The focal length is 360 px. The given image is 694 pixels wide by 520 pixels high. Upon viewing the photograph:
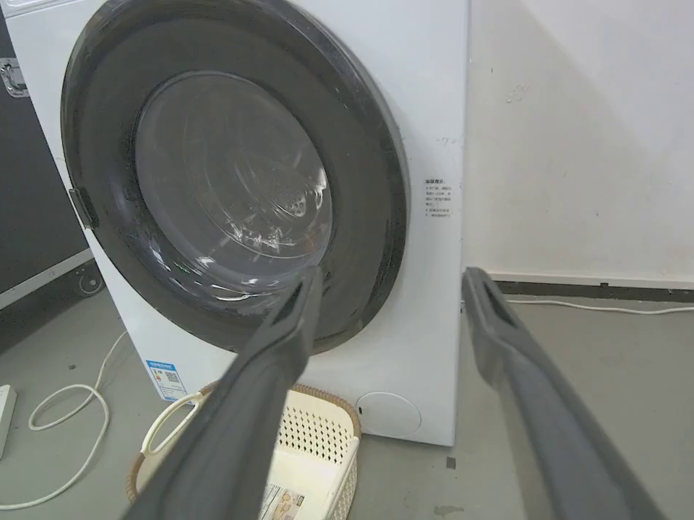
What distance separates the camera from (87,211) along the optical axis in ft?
1.734

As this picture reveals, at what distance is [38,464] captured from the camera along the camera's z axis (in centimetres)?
71.0

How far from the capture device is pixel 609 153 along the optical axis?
75.7 cm

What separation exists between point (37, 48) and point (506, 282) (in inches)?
41.33

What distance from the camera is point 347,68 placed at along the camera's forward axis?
32.8 centimetres

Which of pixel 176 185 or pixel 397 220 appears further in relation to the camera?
pixel 176 185

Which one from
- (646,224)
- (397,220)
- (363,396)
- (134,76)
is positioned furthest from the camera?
(646,224)

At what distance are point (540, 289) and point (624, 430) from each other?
431 mm

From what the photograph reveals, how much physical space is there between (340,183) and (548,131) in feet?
2.108

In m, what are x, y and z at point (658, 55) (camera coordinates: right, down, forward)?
(0.646, -0.428, 0.647)

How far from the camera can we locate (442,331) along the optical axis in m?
0.482

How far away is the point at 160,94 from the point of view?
46.4 centimetres

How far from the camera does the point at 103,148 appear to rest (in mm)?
502

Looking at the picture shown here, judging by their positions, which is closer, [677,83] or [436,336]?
[436,336]

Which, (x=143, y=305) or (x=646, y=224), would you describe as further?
(x=646, y=224)

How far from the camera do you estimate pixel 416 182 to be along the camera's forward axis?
40.0 centimetres

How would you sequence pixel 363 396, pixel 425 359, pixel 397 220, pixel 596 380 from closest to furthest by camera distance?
1. pixel 397 220
2. pixel 425 359
3. pixel 363 396
4. pixel 596 380

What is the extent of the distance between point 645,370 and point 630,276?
0.284 m

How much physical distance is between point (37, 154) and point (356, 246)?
1163mm

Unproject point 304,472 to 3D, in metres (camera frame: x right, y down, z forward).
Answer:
(-0.073, 0.367, 0.616)

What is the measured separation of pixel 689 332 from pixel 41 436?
1482mm

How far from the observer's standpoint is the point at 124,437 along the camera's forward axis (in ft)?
2.437

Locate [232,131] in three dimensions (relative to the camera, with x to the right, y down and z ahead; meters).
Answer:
(-0.150, -0.169, 0.478)
